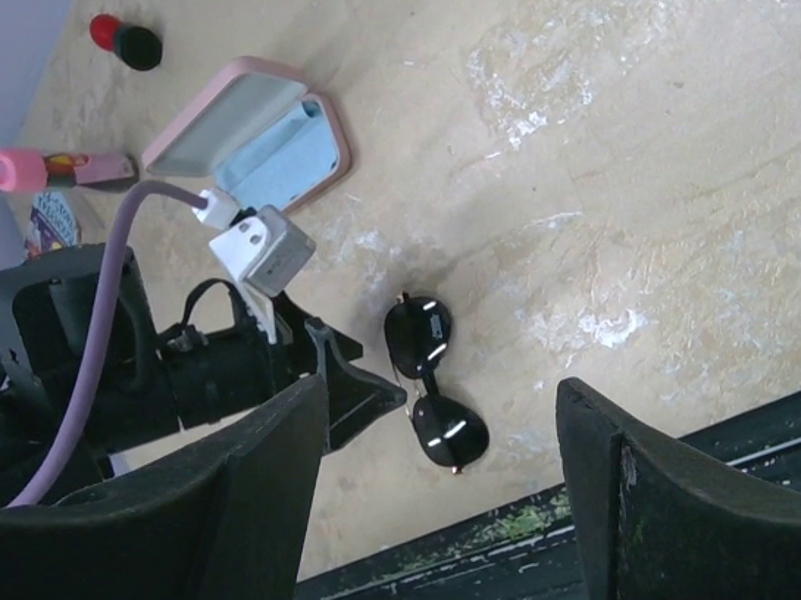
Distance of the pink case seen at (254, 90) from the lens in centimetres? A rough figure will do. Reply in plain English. It's 44 cm away.
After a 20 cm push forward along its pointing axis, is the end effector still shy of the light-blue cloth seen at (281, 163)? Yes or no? Yes
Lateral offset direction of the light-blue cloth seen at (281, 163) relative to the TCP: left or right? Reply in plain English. Left, I think.
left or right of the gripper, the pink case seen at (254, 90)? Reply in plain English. The pink case seen at (254, 90)? left.
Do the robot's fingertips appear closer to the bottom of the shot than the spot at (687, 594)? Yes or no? No.
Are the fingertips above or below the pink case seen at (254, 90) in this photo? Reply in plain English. The fingertips appear below the pink case seen at (254, 90) in the photo.
